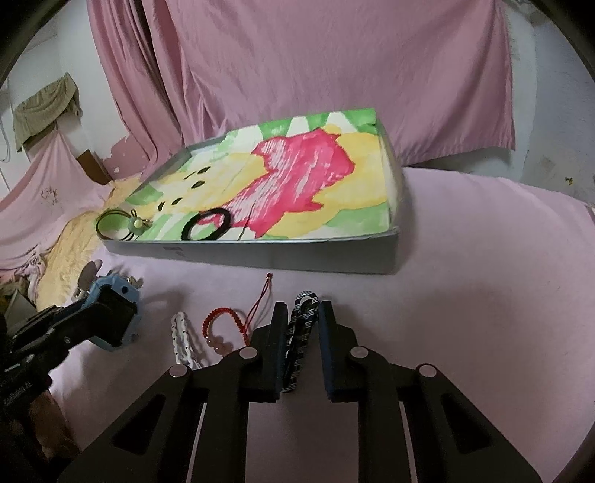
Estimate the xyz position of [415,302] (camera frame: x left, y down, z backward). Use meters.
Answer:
(-0.072, 0.032, -0.126)

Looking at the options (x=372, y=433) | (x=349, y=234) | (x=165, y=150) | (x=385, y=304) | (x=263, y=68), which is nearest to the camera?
(x=372, y=433)

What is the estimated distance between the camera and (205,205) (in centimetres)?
24.7

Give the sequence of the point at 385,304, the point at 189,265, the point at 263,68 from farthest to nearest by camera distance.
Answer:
1. the point at 263,68
2. the point at 189,265
3. the point at 385,304

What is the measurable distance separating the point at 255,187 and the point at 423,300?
20.3cm

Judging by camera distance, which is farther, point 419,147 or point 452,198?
point 419,147

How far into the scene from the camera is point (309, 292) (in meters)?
0.14

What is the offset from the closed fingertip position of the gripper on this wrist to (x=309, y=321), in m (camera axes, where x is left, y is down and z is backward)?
(-0.005, 0.002, 0.010)

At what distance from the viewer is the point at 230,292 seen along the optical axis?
0.16 m

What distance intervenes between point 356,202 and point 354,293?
8.8 cm

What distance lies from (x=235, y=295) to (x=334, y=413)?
102 millimetres

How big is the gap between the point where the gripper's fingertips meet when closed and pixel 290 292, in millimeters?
24

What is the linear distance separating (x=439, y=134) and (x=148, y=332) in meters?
1.02

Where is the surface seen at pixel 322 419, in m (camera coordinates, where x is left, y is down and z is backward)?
(-0.012, 0.086, -0.093)

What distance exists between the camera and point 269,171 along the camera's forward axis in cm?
27.1

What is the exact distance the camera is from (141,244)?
0.584ft

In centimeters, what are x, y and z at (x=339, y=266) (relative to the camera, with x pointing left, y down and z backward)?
(-2.5, 1.0, -14.3)

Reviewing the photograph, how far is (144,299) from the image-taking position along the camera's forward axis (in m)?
0.17

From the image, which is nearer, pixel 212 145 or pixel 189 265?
pixel 189 265

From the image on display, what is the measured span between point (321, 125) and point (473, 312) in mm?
295

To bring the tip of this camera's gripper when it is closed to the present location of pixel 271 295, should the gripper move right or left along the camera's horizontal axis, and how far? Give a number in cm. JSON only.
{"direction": "left", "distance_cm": 2.0}

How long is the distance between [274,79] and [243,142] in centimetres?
64.2

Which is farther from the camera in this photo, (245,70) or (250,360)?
(245,70)

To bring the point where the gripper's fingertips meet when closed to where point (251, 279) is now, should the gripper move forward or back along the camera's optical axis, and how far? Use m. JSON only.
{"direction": "forward", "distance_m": 0.034}

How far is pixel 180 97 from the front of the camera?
78.4 centimetres

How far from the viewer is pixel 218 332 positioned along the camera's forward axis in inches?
5.46

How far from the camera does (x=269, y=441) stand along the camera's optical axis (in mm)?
88
